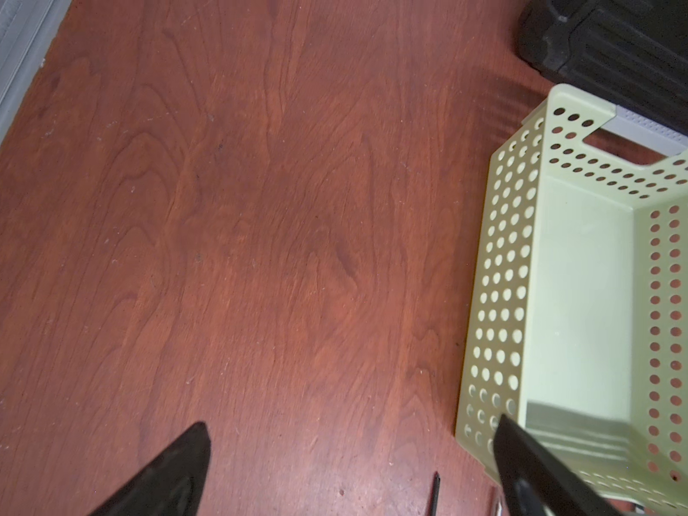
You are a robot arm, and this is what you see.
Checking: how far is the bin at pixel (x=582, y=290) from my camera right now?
29.1 cm.
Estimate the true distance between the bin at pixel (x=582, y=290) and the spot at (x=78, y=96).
49.2 cm.
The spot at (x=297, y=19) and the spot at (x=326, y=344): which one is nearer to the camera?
The spot at (x=326, y=344).
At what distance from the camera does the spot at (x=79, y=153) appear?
23.8 cm.
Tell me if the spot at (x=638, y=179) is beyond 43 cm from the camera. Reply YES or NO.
NO.
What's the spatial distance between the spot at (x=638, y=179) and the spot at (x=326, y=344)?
35.0 cm.
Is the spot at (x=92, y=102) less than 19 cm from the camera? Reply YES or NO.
NO.
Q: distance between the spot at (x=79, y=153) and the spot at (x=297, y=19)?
22.3 cm.
